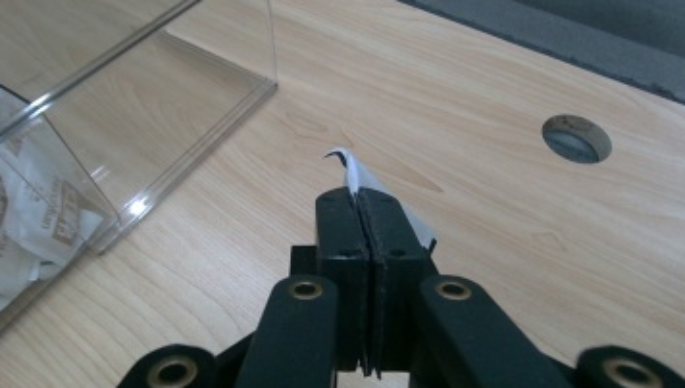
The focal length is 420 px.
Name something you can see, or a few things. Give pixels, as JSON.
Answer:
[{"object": "thin white sachet", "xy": [353, 169]}]

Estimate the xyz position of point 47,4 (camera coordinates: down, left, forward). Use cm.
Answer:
(-14.8, 23.1, 31.1)

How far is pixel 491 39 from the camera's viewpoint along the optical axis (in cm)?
38.9

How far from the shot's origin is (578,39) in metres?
1.375

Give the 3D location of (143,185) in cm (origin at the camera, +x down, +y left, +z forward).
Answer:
(-0.6, 13.7, 27.9)

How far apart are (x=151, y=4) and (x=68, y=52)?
0.083 m

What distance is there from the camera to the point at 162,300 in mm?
238

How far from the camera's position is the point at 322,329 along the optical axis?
63mm

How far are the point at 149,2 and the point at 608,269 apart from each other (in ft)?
1.360

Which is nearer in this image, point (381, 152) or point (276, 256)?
point (276, 256)

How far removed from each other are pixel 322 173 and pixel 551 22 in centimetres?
144.2

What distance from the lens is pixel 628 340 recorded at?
0.787 feet

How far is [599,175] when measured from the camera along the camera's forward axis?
305 millimetres

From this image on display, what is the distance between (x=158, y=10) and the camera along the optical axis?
1.215ft

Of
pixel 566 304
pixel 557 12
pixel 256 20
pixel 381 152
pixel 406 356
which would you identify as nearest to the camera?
pixel 406 356

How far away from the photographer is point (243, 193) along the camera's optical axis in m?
0.283

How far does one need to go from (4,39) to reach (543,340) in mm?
434

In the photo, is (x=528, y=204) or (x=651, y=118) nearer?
(x=528, y=204)
